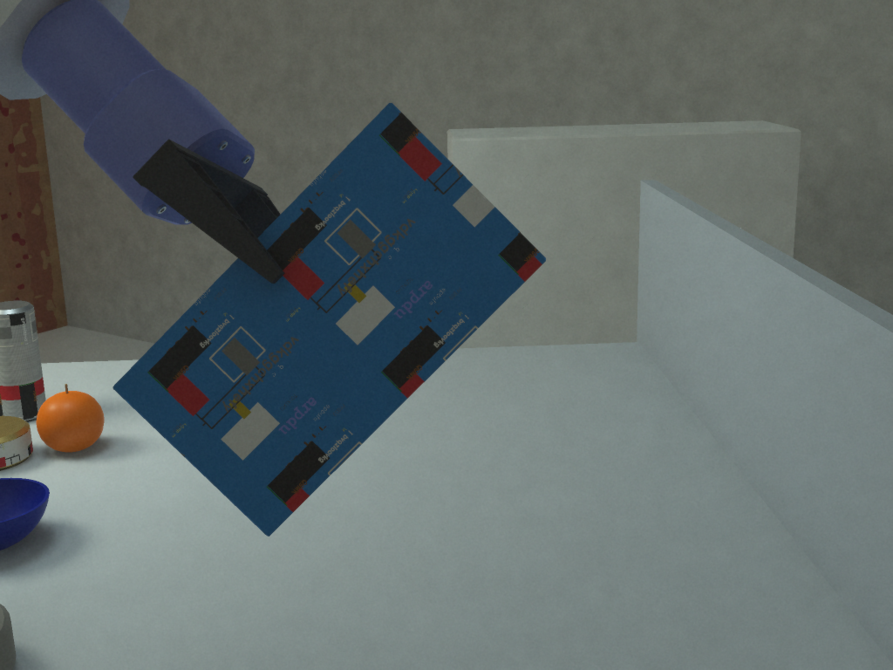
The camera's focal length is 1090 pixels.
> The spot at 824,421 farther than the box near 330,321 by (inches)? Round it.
The gap is 15 inches.
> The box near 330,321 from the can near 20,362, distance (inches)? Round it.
Best guess: 35 inches.
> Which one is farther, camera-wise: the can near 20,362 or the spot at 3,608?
The can near 20,362 is deeper.
